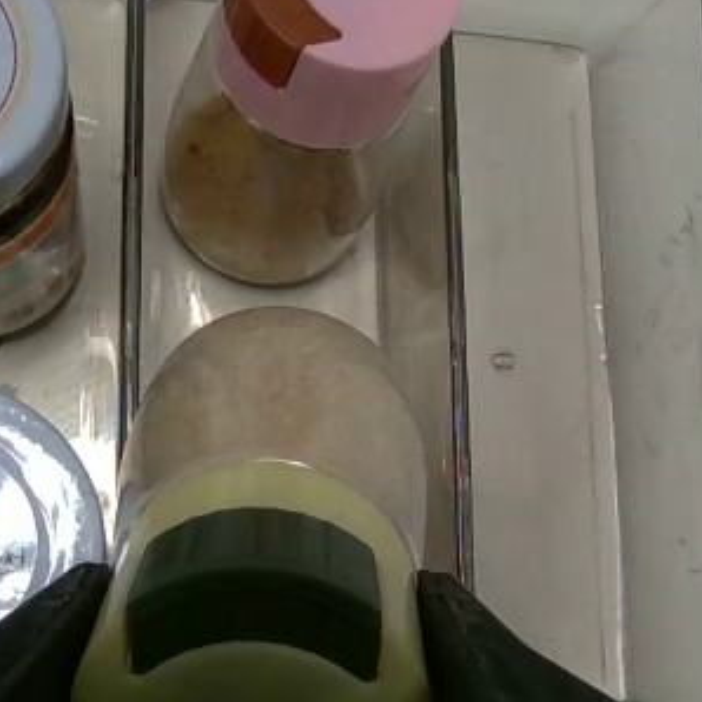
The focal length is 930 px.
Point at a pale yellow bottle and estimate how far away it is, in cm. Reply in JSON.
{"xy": [250, 689], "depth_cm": 11.2}
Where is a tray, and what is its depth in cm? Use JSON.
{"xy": [533, 272], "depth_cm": 30.2}
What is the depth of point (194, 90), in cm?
22.3
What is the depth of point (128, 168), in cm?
23.3
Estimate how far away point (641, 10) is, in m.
0.286
